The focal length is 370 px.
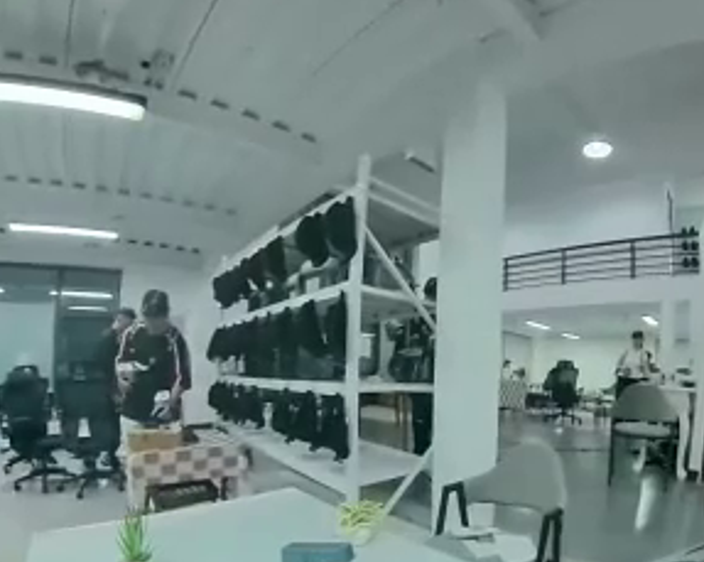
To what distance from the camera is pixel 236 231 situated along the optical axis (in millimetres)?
5267

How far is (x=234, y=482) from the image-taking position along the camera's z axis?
6.965 feet

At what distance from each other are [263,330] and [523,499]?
5.457 ft

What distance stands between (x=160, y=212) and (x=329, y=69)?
3.16 meters

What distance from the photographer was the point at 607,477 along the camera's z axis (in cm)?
216.0

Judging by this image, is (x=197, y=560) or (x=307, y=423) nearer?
(x=197, y=560)

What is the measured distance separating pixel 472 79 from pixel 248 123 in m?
1.68

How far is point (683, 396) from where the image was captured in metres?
1.99

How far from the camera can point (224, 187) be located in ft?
13.87

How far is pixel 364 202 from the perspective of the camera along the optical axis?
1.68 m

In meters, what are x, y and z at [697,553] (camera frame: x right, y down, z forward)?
(0.173, 0.132, 0.098)

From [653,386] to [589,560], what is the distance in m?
1.42

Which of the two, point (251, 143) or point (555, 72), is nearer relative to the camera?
point (555, 72)

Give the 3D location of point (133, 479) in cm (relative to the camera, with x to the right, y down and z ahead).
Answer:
(-124.7, 95.8, 179.2)

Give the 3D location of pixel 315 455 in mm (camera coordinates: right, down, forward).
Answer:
(-236, 907, 1874)

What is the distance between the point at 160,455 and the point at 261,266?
48.63 inches

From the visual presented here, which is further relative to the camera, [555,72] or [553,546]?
[555,72]

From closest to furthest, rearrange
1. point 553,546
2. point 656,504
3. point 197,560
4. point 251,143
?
point 197,560 → point 553,546 → point 656,504 → point 251,143

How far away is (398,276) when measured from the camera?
174.3 centimetres

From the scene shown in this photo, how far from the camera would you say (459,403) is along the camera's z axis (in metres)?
1.58

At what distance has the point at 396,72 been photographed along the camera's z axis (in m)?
2.41

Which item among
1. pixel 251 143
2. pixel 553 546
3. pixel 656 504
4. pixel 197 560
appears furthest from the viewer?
pixel 251 143

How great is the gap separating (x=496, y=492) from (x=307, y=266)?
153.9 centimetres
